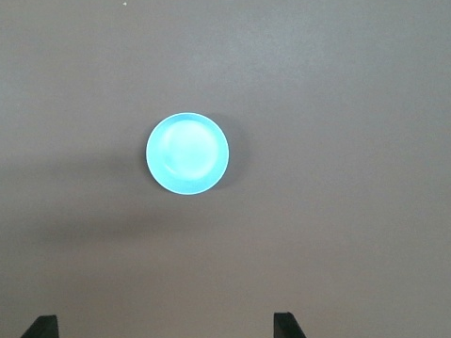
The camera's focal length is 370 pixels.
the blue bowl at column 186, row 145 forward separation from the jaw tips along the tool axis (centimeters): 42.2
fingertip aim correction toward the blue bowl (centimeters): right by 0.9 / up by 7.7
